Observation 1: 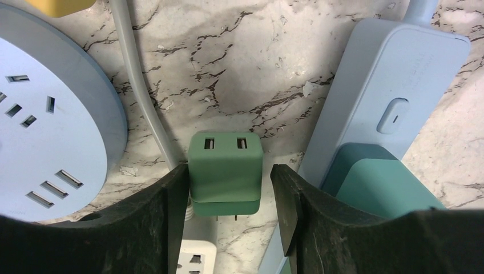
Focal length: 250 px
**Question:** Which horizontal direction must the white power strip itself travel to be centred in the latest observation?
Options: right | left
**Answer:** right

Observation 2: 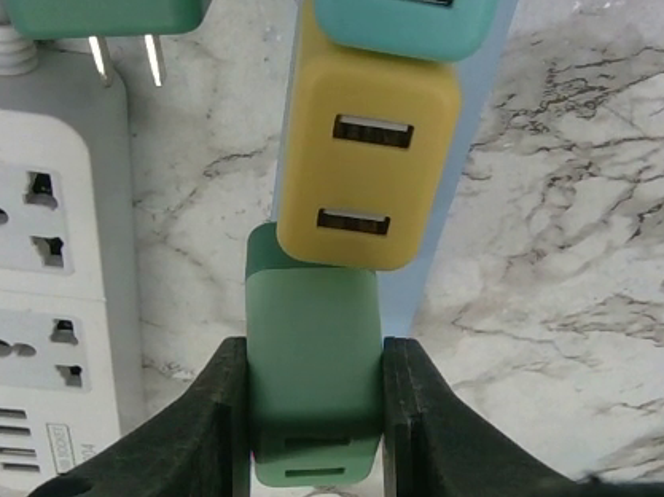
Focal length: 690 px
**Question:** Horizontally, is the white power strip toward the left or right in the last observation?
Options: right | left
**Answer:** left

